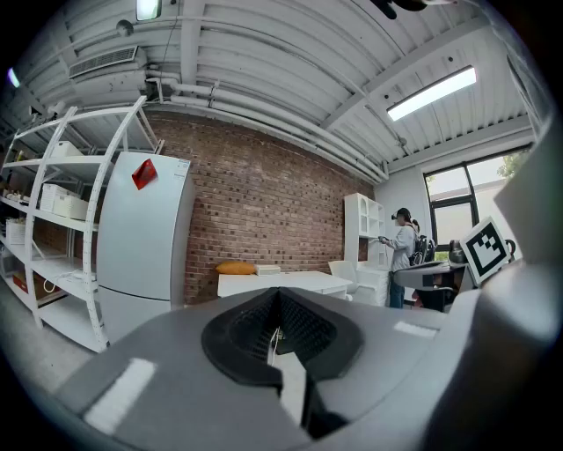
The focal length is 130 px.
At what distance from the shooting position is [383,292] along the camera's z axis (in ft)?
4.917

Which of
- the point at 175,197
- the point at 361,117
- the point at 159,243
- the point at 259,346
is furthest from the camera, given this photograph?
the point at 361,117

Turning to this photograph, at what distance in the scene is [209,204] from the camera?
4.207 ft

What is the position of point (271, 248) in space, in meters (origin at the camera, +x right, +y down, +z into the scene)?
(-0.096, 0.291, 1.538)

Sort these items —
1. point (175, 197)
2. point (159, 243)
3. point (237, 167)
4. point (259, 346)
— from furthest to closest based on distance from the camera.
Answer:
1. point (237, 167)
2. point (175, 197)
3. point (159, 243)
4. point (259, 346)

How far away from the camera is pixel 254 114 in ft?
4.342

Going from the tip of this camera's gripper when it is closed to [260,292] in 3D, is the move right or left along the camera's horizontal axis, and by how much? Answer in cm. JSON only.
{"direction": "left", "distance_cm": 2.3}

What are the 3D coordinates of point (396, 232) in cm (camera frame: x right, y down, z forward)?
(255.0, 17.6, 236.2)

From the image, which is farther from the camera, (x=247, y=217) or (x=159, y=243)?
(x=247, y=217)

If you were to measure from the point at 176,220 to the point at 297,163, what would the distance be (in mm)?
1734

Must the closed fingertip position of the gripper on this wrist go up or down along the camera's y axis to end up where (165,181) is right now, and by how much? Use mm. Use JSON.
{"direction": "up", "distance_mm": 305}

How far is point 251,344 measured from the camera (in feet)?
0.225

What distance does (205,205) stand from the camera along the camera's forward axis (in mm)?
1261

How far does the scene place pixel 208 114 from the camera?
1.317 m

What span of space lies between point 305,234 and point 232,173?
119.8cm

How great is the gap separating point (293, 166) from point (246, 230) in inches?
44.75

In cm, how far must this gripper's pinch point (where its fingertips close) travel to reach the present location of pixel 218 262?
135.7

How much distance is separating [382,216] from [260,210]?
98.20 inches

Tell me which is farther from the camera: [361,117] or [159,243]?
[361,117]

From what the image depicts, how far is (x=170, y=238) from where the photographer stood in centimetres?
61.7

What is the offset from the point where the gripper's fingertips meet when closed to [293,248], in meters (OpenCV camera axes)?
(0.167, 0.263, 1.561)

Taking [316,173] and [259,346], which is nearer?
[259,346]

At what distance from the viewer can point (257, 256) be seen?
1452 millimetres

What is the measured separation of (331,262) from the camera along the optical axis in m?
1.636

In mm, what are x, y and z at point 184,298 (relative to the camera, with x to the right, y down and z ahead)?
(-936, 729, 1044)

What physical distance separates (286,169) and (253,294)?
6.088ft

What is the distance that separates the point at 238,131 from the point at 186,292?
6.497 feet
